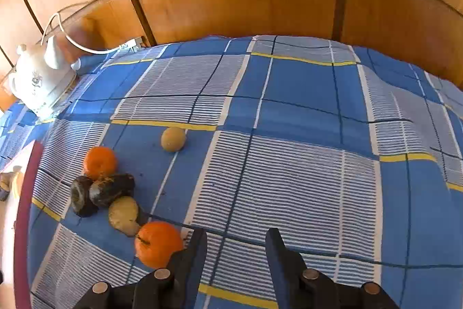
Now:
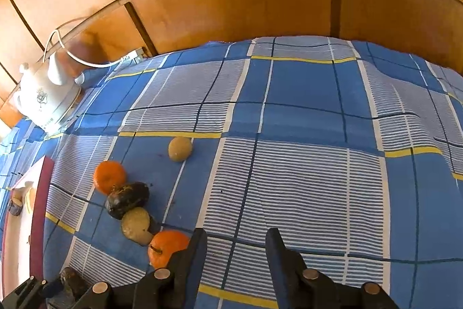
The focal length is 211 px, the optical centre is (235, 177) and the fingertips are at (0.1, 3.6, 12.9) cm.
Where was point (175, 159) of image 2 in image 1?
[168, 149]
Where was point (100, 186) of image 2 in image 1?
[90, 171]
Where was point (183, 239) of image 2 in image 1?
[172, 232]
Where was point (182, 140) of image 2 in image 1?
[176, 131]
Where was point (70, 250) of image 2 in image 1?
[54, 237]
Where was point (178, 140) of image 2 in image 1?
[172, 131]
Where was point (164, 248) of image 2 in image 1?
[151, 239]
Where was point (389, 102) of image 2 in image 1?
[387, 108]
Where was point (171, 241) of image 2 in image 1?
[159, 233]
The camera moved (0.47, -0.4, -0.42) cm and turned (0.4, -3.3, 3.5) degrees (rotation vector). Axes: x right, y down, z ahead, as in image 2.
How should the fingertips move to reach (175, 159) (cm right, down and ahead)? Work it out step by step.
Match in image 1: (168, 149)
Lens distortion: small
Corrected for the turn = (168, 149) rotated by (-0.4, 3.3, -3.5) degrees = (180, 155)
Parallax in x = 180 − 175 = 5 px, too small to triangulate
Depth by eye ≈ 22.3 cm
Right of the camera ≈ -6.6 cm
Down from the camera ≈ -2.0 cm
From the fingertips = (right, down, depth) − fingertips = (-6.6, -2.0, 22.3) − (0.1, 3.6, 12.9) = (-6.7, -5.6, 9.4) cm
Is that point where the fingertips would close? no
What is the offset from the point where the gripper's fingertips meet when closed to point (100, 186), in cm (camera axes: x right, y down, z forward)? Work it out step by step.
Match in image 1: (90, 171)
Lens distortion: too large to triangulate
Depth by eye ≈ 20.4 cm
Right of the camera ≈ -15.3 cm
Down from the camera ≈ 1.0 cm
From the fingertips = (right, down, depth) − fingertips = (-15.3, 1.0, 20.4) − (0.1, 3.6, 12.9) = (-15.4, -2.6, 7.5) cm
Is that point where the fingertips would close? no
